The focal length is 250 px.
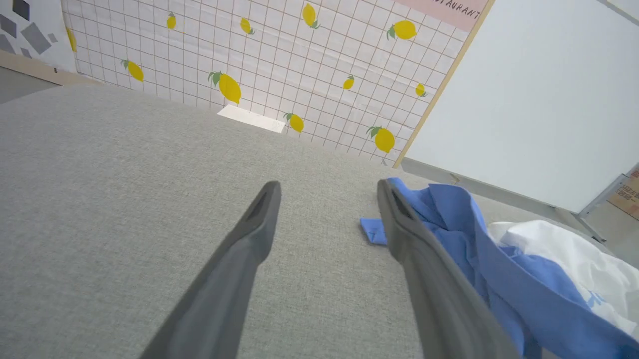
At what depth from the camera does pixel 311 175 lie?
0.32m

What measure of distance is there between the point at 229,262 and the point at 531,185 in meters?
1.58

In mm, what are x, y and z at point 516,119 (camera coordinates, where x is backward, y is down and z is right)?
(-1021, -220, 846)

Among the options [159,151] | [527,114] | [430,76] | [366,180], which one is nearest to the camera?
[159,151]

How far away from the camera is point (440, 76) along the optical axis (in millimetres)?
770

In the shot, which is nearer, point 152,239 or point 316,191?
point 152,239

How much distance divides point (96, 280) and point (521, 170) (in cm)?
151.3

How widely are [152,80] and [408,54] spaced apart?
866 mm

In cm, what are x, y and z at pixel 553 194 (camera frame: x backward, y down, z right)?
(-122.3, 12.3, 122.2)

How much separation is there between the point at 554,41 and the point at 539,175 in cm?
63.6

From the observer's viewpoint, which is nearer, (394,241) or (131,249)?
(394,241)

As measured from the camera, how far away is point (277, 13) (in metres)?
0.70

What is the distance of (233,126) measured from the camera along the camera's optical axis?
374 millimetres

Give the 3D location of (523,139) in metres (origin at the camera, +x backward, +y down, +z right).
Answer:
(-1.070, -0.139, 0.919)

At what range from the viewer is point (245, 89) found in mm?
838

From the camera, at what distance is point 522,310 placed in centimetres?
17.3

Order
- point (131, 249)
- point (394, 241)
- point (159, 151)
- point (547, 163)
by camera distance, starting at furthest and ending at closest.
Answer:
1. point (547, 163)
2. point (159, 151)
3. point (131, 249)
4. point (394, 241)

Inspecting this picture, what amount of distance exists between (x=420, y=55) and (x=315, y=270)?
0.76 metres

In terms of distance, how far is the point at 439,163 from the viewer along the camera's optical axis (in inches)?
46.05

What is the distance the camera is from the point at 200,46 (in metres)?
0.77

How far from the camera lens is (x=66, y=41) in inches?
30.57

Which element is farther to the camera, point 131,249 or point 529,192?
point 529,192

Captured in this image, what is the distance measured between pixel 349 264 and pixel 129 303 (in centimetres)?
16.4
